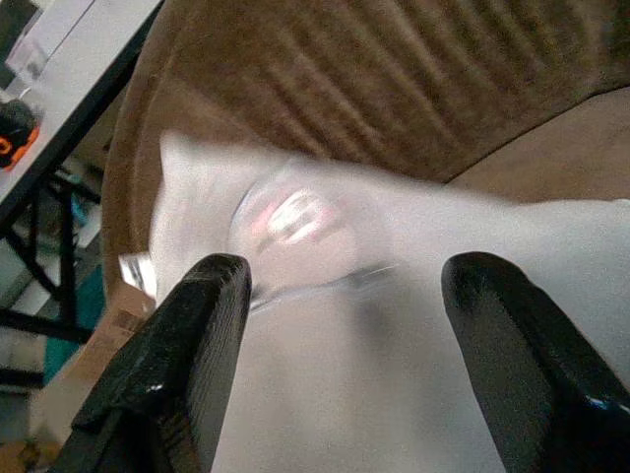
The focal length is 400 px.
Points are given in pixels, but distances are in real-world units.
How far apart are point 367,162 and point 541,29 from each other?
22.8 cm

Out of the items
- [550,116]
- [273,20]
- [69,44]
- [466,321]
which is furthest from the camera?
[69,44]

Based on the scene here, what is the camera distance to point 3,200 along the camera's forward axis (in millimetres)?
558

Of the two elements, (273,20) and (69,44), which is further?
(69,44)

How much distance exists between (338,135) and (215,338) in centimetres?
41.4

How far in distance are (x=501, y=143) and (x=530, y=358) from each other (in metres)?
0.519

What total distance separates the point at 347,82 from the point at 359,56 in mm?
29

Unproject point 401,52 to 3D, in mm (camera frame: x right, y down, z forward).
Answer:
(90, -199, 431)

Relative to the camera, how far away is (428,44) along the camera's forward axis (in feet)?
1.404

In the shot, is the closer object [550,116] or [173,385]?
[173,385]

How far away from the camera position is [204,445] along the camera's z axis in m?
0.069

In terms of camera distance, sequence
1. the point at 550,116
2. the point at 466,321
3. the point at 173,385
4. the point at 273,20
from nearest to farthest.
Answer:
the point at 173,385
the point at 466,321
the point at 273,20
the point at 550,116

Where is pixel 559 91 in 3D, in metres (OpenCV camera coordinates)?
(0.288, -0.174, 0.474)

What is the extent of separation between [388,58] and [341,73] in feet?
0.176

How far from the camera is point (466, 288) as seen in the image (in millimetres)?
91

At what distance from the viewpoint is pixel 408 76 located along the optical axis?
1.453ft

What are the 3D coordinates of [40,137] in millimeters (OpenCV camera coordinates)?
(-401, -144, 574)

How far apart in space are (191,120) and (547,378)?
434 mm

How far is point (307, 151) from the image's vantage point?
0.461 meters

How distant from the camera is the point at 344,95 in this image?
444mm

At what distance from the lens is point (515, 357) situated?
69 millimetres

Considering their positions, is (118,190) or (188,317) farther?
(118,190)

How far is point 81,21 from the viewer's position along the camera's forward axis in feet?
2.451
